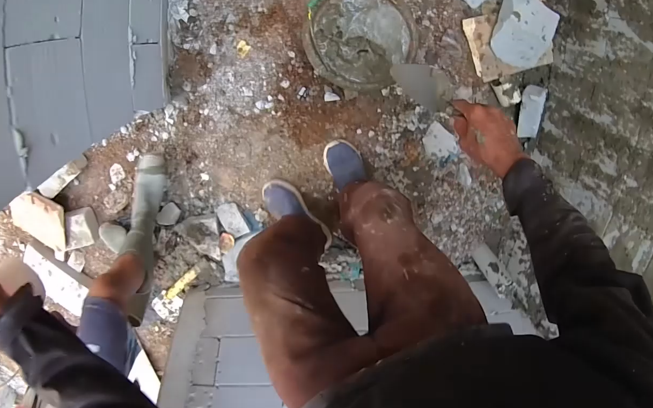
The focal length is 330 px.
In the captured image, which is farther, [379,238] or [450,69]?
[450,69]

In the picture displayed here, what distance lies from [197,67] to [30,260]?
1.033 metres

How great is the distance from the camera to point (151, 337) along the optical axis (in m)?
1.270

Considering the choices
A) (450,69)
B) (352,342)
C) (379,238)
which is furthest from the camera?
(450,69)

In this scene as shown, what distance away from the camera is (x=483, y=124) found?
0.435 m

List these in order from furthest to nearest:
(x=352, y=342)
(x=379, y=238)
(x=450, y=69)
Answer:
(x=450, y=69) > (x=379, y=238) > (x=352, y=342)

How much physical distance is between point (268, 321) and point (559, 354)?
16.88 inches

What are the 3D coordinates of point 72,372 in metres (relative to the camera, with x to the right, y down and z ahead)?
(-0.265, 0.161, 0.229)

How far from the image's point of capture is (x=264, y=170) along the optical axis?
1036 millimetres

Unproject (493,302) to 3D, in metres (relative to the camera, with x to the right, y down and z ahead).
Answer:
(0.667, 0.379, 1.149)

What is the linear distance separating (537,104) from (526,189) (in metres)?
0.717

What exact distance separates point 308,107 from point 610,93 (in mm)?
940

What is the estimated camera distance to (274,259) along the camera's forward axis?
0.569 meters

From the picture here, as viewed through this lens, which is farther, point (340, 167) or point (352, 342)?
point (340, 167)

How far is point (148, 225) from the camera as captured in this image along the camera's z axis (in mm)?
884

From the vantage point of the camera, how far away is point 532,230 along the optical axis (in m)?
0.377

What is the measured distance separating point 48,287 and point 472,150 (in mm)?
1588

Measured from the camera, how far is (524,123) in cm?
99.6

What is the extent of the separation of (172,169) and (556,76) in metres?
1.372

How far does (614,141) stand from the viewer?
0.684m

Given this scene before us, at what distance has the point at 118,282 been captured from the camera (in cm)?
58.4

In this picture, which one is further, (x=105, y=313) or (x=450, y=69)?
(x=450, y=69)

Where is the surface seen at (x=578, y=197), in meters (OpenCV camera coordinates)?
(0.816, -0.047, 0.844)
